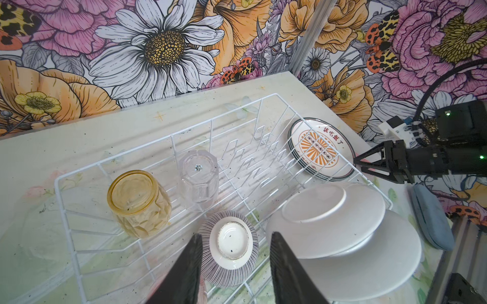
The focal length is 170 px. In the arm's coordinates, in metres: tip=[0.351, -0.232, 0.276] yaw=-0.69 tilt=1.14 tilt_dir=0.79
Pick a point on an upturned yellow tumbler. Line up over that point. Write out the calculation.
Upturned yellow tumbler: pixel (137, 200)
Where the gripper would land: (208, 274)
Error right in the picture: about -0.107 m
Error up in the picture: about 0.073 m
Picture right, in the arm's axes = (cos(yaw), sin(yaw)) = (cos(-0.69), sin(-0.69)) = (0.771, -0.637)
Picture up, in the arm's axes = (-sin(yaw), cos(yaw)) = (0.637, 0.771)
Move = error right * picture right + error up * picture up = -0.107 * (0.771, -0.637) + 0.073 * (0.637, 0.771) = (-0.036, 0.124) m
Target = tip + move = (0.351, -0.232) + (-0.036, 0.124) = (0.315, -0.108) m
Length of the move = sqrt((-0.036)^2 + 0.124^2) = 0.129 m
Lined up already (within 0.02 m)? 0.129 >= 0.02, so no
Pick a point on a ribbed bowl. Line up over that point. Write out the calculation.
Ribbed bowl: pixel (229, 247)
Where the gripper would land: (208, 274)
Error right in the picture: about 0.026 m
Error up in the picture: about 0.029 m
Picture right, in the arm's axes = (cos(yaw), sin(yaw)) = (cos(-0.69), sin(-0.69)) = (0.771, -0.637)
Picture up, in the arm's axes = (-sin(yaw), cos(yaw)) = (0.637, 0.771)
Move = error right * picture right + error up * picture up = 0.026 * (0.771, -0.637) + 0.029 * (0.637, 0.771) = (0.039, 0.006) m
Target = tip + move = (0.351, -0.232) + (0.039, 0.006) = (0.390, -0.226) m
Length of the move = sqrt(0.039^2 + 0.006^2) = 0.039 m
Lined up already (within 0.02 m)? 0.039 >= 0.02, so no
